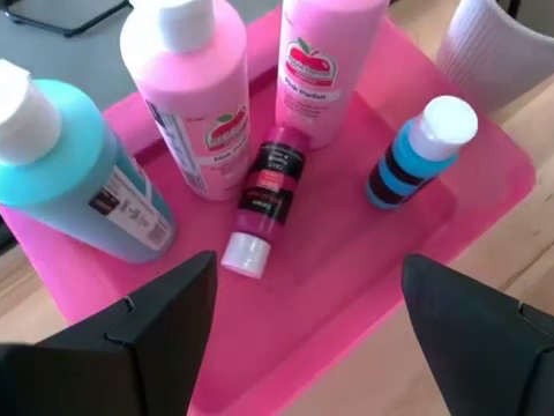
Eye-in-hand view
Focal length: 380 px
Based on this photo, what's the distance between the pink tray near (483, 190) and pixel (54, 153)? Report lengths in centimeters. 23.8 centimeters
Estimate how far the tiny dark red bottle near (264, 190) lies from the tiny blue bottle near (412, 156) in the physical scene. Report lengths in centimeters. 8.9 centimeters
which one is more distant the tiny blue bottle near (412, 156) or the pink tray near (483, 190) the pink tray
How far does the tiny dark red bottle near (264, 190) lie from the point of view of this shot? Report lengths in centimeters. 23.5 centimeters
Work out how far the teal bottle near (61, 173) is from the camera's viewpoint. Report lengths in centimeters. 12.4 centimeters
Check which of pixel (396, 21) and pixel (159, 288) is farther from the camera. pixel (396, 21)
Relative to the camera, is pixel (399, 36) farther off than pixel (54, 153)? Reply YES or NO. YES
